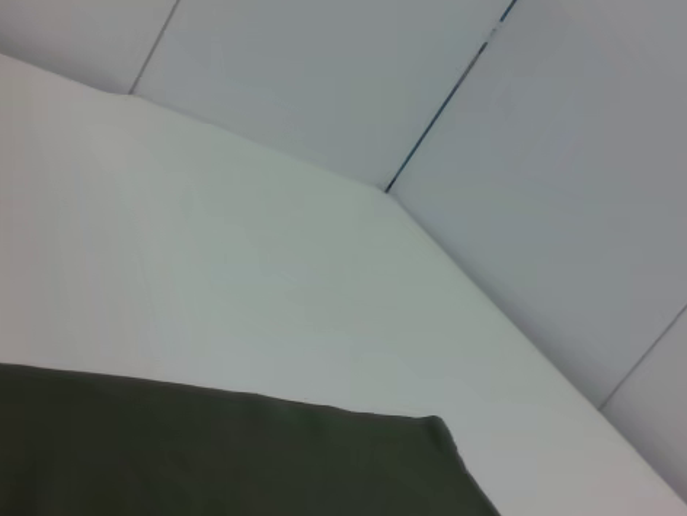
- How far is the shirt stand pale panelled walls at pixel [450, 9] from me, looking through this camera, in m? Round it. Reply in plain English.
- From the lens, the shirt stand pale panelled walls at pixel [450, 9] is about 1.04 m away.
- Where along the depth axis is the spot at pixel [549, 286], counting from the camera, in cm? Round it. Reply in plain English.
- Seen from the camera, the spot at pixel [549, 286] lies at a depth of 99 cm.
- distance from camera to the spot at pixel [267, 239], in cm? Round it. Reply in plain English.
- The spot at pixel [267, 239] has a depth from the camera of 78 cm.
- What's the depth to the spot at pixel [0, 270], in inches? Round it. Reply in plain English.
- The depth of the spot at pixel [0, 270] is 20 in.
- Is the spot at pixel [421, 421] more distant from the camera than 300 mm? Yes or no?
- yes
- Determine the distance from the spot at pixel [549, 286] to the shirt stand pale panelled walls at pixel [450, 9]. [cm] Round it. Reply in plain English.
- The Euclidean distance from the spot at pixel [549, 286] to the shirt stand pale panelled walls at pixel [450, 9] measures 34 cm.
